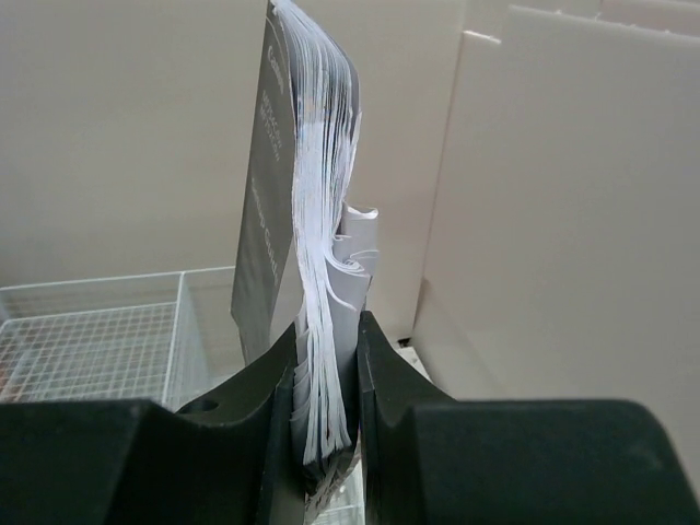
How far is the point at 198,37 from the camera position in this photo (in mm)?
438

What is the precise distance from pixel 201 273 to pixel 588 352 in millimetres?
442

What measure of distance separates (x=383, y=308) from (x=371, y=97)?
0.357 metres

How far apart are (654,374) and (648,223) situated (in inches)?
4.66

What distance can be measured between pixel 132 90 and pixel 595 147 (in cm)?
45.2

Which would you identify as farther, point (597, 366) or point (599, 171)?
point (597, 366)

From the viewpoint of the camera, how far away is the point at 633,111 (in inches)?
12.87

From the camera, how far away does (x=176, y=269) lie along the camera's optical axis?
0.583 m

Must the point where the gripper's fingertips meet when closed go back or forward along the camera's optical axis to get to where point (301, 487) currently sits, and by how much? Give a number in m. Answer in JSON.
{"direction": "back", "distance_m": 0.054}

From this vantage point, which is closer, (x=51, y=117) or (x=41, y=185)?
(x=51, y=117)

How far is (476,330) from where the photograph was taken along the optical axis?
58.6 cm

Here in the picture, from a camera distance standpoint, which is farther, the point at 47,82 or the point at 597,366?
the point at 47,82

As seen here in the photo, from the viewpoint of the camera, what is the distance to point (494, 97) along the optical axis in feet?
1.564

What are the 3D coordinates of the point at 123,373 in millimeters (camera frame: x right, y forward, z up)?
(-332, 622, -156)

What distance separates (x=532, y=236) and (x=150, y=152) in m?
0.431

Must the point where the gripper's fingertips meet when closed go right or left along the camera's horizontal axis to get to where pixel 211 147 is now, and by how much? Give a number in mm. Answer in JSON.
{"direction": "left", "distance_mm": 160}

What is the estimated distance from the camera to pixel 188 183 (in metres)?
0.522

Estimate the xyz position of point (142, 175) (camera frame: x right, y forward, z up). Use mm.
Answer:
(-245, 502, 105)

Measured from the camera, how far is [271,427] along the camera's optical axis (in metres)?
0.063

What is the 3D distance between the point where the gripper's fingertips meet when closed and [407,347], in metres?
0.696

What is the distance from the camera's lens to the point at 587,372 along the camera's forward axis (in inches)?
15.71

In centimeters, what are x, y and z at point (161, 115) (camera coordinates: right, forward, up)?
(-20.9, 47.0, 16.5)

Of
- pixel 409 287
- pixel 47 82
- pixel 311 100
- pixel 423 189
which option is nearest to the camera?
pixel 311 100

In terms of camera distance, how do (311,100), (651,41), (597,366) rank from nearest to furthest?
(311,100) → (651,41) → (597,366)

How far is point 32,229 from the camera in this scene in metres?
0.502

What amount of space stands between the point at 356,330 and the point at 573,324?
1.175 feet

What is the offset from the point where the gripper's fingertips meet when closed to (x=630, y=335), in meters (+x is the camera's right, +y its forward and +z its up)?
(0.233, 0.202, -0.038)
